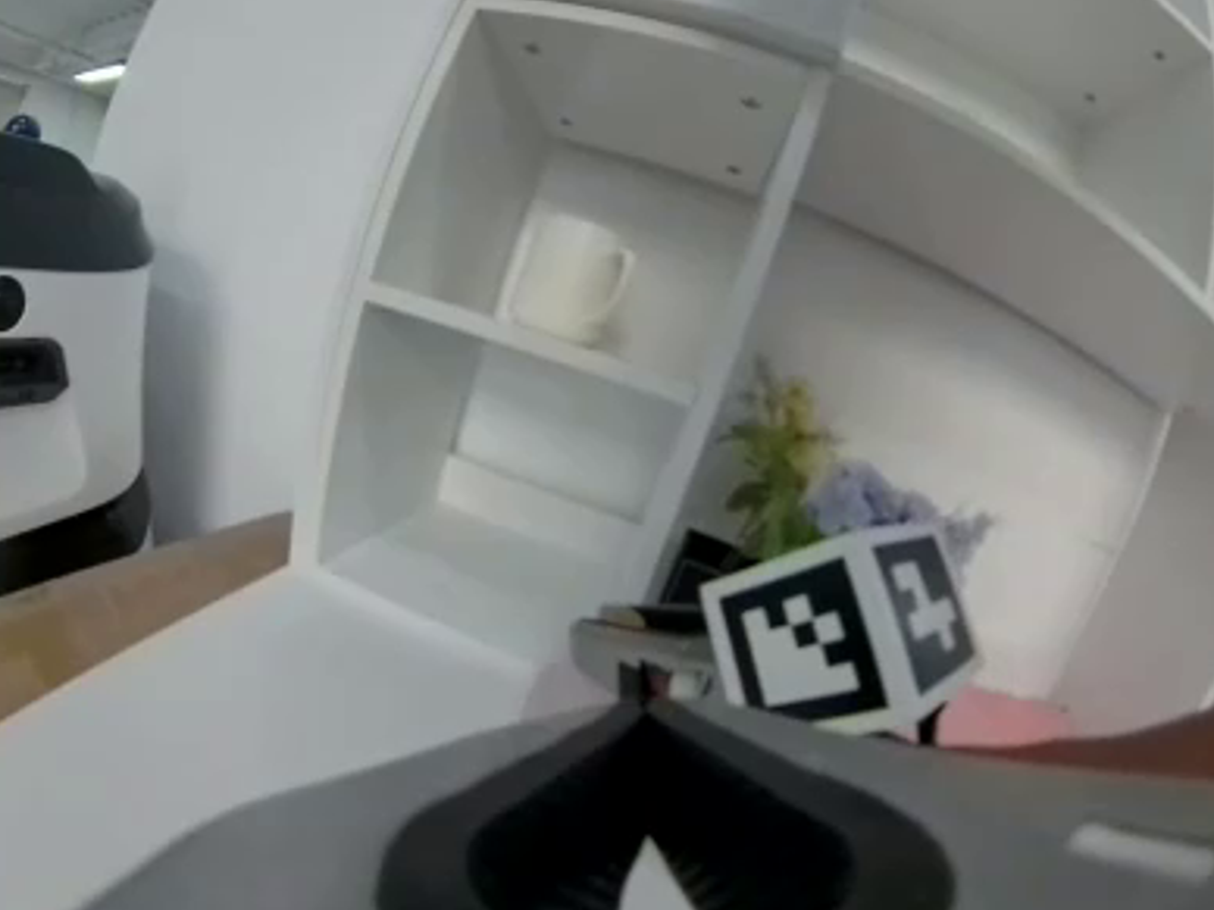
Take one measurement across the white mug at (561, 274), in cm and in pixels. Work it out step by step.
Physical size ≈ 8.1 cm
Endpoints: (523, 262), (621, 295)
Apparent size = √((621 - 523)² + (295 - 262)²) = 103 px
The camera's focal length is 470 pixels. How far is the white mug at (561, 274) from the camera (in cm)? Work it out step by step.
Depth = focal length × physical size / apparent size = 470 × 8.1 / 103 = 37.0 cm
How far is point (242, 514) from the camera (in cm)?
66.2
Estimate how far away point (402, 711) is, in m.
0.28
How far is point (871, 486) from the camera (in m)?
0.32
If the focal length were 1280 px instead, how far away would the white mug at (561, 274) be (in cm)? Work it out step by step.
Depth = focal length × physical size / apparent size = 1280 × 8.1 / 103 = 100.7 cm
